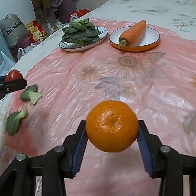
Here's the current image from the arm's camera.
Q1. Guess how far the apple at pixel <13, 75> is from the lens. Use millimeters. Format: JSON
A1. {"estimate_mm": 187}

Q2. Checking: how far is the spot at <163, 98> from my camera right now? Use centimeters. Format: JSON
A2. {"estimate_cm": 23.6}

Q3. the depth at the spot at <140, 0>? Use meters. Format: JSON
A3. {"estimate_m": 0.813}

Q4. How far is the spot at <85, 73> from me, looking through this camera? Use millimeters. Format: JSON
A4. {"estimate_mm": 334}

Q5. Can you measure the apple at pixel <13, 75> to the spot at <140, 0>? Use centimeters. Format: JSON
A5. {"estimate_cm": 107.6}

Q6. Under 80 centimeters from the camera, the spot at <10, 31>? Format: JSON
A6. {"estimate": false}

